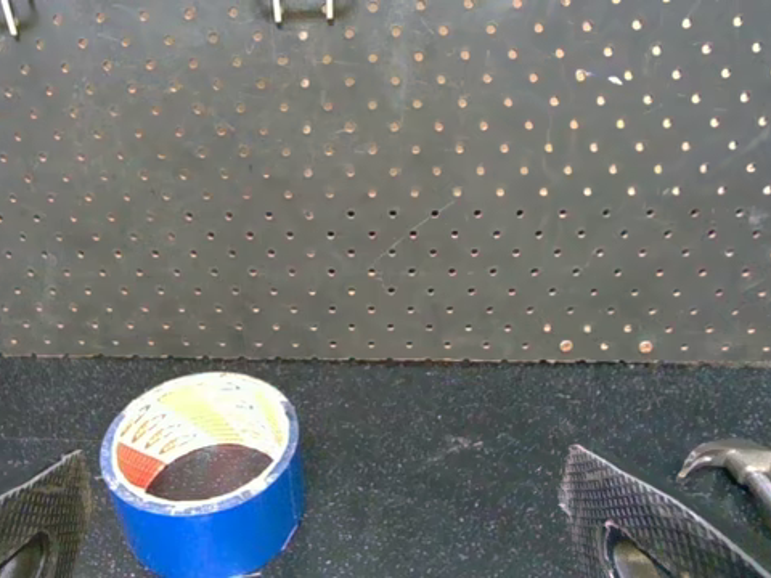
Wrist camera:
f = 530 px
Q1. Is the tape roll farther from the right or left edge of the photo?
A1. Right.

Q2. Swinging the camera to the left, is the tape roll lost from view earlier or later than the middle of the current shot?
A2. Later.

